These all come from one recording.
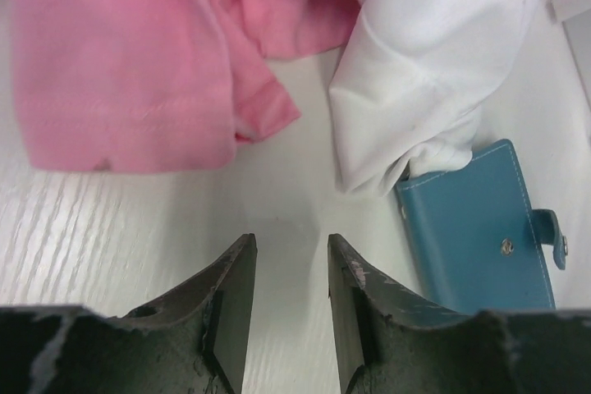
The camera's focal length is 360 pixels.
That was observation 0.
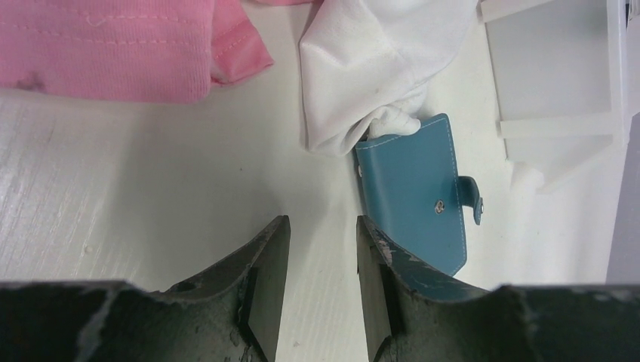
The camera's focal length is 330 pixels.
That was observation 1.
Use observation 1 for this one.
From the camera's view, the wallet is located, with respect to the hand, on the right.
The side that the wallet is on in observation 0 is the right.
